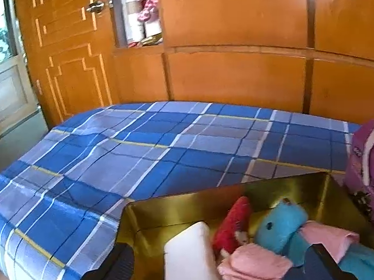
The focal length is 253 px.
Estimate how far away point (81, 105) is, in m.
1.407
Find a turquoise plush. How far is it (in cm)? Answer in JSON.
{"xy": [280, 225], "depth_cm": 25.1}
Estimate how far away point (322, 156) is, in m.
0.441
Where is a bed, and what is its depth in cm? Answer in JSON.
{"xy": [138, 152], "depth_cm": 50.8}
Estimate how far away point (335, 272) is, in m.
0.084
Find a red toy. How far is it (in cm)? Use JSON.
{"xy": [232, 224], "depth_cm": 28.4}
